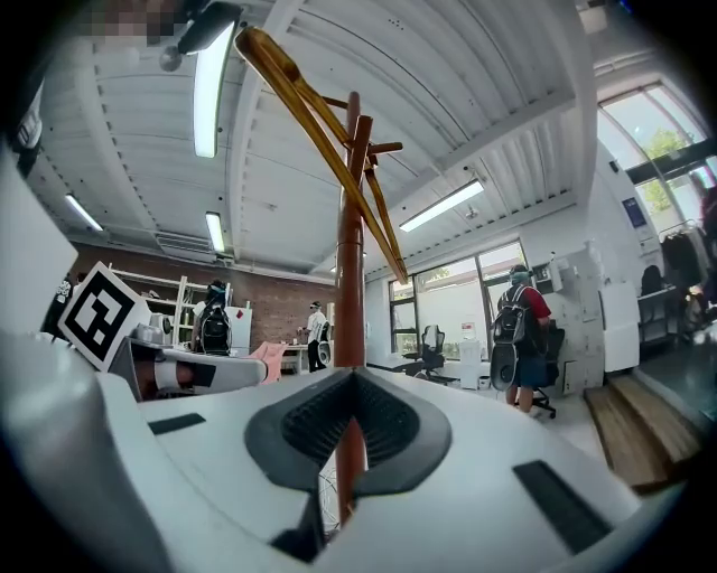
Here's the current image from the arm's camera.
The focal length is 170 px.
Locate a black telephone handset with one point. I can't answer that: there isn't a black telephone handset in the photo.
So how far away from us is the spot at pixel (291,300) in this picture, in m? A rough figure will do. 4.4 m
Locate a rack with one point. (351,247)
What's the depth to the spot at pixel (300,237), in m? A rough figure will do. 3.3 m
